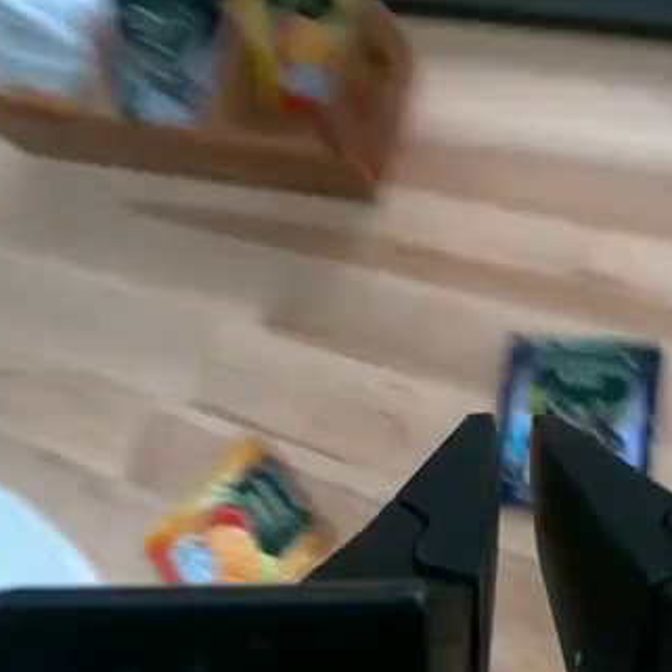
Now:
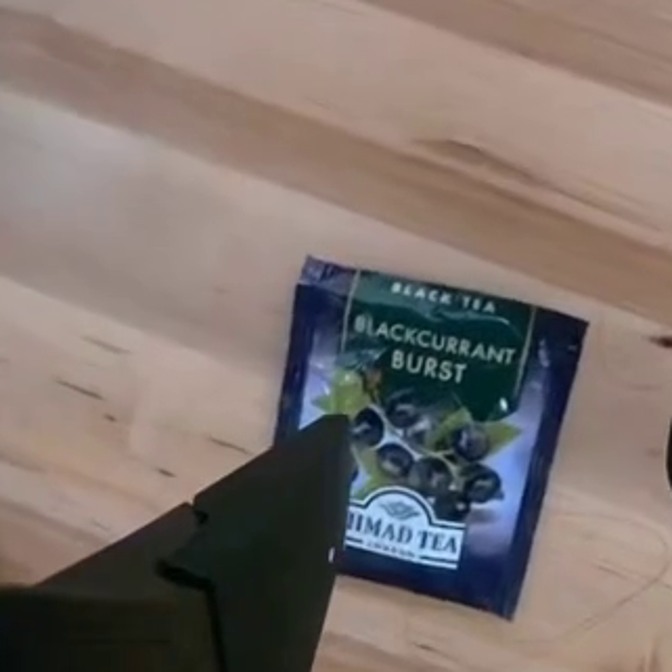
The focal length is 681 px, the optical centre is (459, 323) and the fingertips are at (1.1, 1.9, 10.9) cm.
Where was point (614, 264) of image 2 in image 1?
out of view
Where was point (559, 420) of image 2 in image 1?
[654, 406]
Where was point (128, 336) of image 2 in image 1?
[415, 383]
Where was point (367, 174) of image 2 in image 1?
[541, 290]
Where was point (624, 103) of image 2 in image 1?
[670, 247]
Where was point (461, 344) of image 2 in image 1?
[596, 369]
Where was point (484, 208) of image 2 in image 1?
[603, 301]
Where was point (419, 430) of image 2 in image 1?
[579, 416]
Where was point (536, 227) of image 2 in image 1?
[630, 307]
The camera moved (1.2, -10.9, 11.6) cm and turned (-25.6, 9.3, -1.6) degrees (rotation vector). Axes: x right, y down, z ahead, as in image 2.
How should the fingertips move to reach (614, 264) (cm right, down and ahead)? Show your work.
Match in image 1: out of view, so can't triangulate
Estimated depth ≈ 14.8 cm
Right of the camera = (x − centre x) × depth / focal length = (614 − 459) × 14.8 / 681 = 3.4 cm
Down from the camera = (y − centre y) × depth / focal length = (264 − 323) × 14.8 / 681 = -1.3 cm
From the fingertips = (right, down, depth) − fingertips = (3.4, -1.3, 14.8) − (1.1, 1.9, 10.9) = (2.3, -3.2, 3.9) cm
Between the fingers? no
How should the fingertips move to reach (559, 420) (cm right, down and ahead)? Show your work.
Match in image 1: (654, 406)
Lens distortion: small
With the camera's turn undone = (654, 406) rotated by (25.6, -9.3, 1.6) degrees = (545, 99)
Shift in y = 99 − 420 = -321 px
Pixels from centre = 99 − 323 = -224 px
Depth = (focal length × move down − pixels from centre × move ahead) / shift = (681 × (-10.9) − (-224) × 11.6) / (-321) = (-7422.9 − (-2598.4)) / (-321) = -4824.5 / (-321) = 15.0 cm
Right of the camera = (x − centre x) × depth / focal length = (559 − 459) × 15.0 / 681 = 2.2 cm
Down from the camera = (y − centre y) × depth / focal length = (420 − 323) × 15.0 / 681 = 2.1 cm
From the fingertips = (right, down, depth) − fingertips = (2.2, 2.1, 15.0) − (1.1, 1.9, 10.9) = (1.1, 0.2, 4.1) cm
Between the fingers? no
